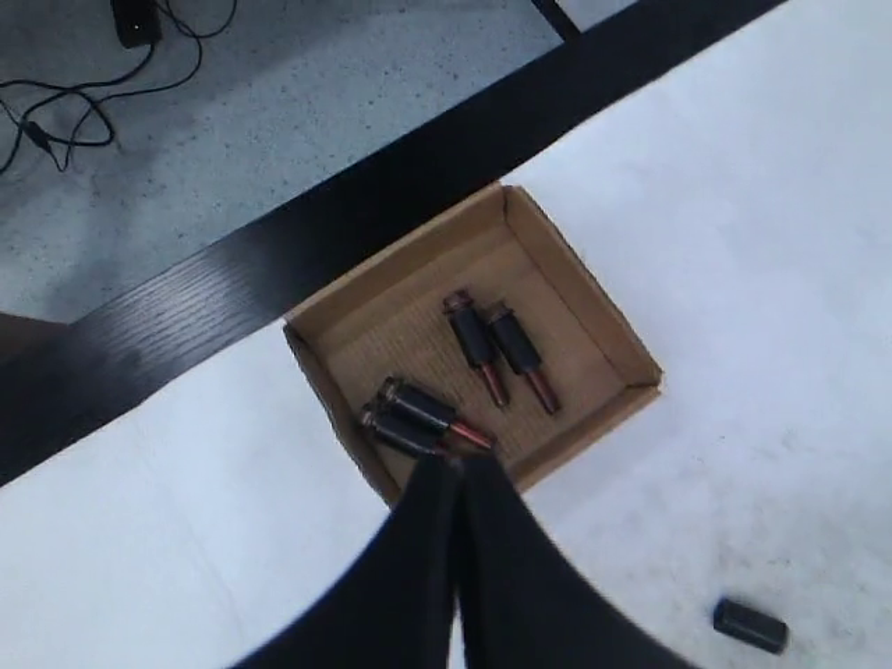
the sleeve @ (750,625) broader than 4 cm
no
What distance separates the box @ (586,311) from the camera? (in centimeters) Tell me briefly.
The box @ (586,311) has a depth from the camera of 41 cm.
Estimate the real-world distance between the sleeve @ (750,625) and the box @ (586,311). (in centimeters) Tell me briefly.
A straight line from the sleeve @ (750,625) to the box @ (586,311) would be 19 cm long.
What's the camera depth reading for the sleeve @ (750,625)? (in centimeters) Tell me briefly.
From the viewpoint of this photo, the sleeve @ (750,625) is 37 cm away.
